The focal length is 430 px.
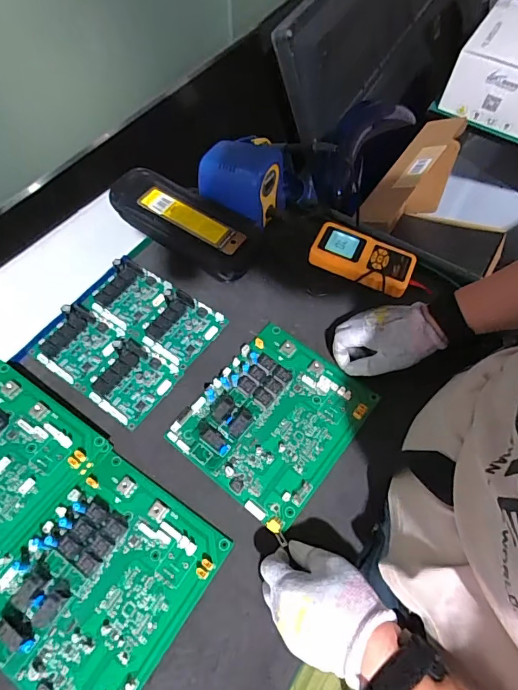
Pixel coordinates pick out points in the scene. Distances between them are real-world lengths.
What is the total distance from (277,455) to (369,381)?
14.5cm

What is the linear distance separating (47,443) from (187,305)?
235mm

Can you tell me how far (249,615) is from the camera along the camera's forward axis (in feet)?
1.346

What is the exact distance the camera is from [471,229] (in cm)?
100.5

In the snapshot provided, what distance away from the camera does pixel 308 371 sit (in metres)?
0.533

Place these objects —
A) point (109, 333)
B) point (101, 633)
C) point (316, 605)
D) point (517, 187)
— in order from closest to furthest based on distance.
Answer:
point (316, 605) → point (101, 633) → point (109, 333) → point (517, 187)

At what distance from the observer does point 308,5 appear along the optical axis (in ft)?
2.909

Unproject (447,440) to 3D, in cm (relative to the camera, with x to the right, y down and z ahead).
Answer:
(16.4, 8.3, 37.2)

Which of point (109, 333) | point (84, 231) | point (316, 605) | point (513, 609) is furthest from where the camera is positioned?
point (84, 231)

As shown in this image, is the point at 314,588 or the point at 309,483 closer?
the point at 314,588

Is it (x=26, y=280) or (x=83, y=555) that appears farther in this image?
(x=26, y=280)

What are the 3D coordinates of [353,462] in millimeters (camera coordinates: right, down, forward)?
(106, 132, 478)

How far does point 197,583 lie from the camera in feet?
1.371

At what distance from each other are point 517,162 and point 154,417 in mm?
1146

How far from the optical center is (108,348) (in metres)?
0.541

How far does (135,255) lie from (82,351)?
0.548 ft

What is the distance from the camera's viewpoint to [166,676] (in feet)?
1.268

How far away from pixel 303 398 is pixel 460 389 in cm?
17.7

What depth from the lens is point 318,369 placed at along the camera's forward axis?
53.2 centimetres

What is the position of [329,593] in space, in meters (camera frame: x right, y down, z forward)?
(0.058, 0.205, 0.351)

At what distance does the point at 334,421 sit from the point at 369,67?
101.5 cm

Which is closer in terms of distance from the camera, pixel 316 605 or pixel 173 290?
pixel 316 605

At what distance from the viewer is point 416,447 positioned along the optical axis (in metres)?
0.415
